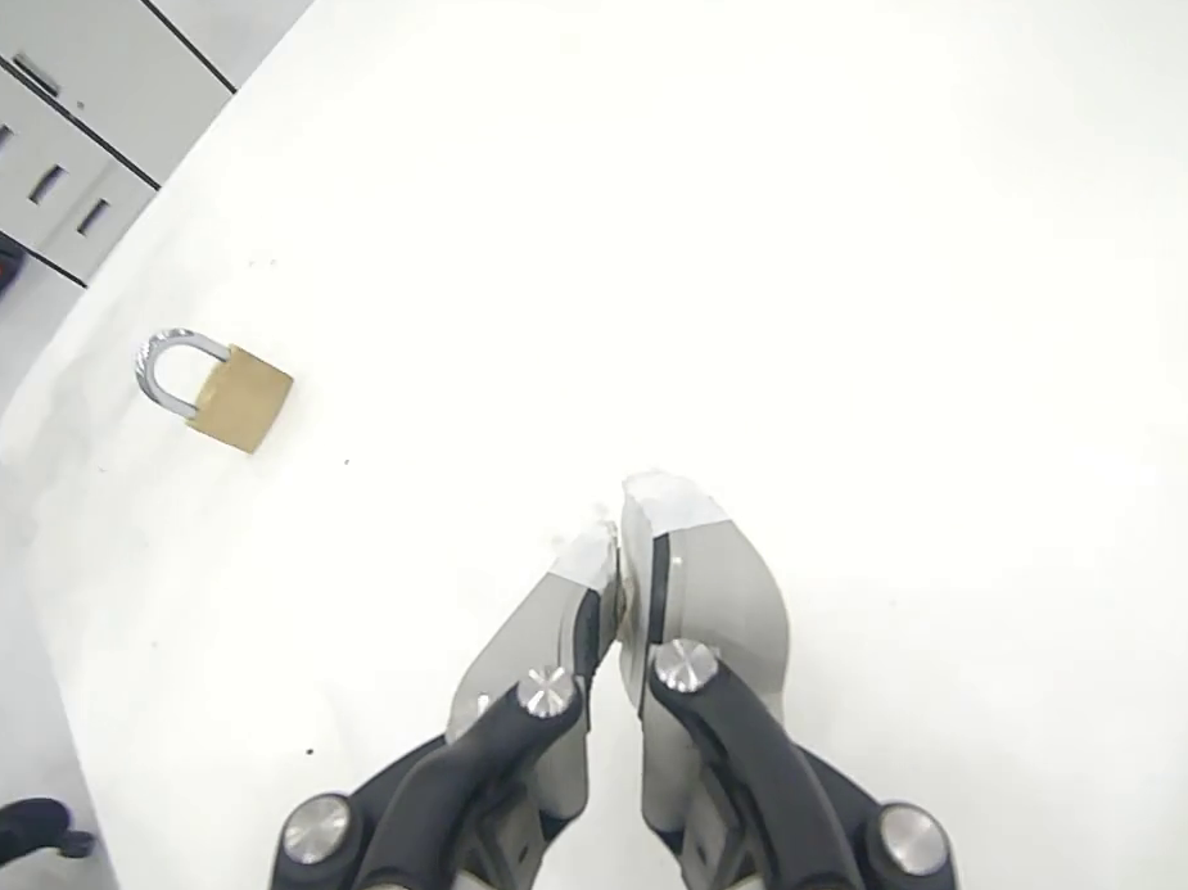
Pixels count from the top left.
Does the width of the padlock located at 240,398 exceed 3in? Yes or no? No.
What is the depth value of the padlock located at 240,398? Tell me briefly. From the lens, the padlock located at 240,398 is about 29.0cm away.
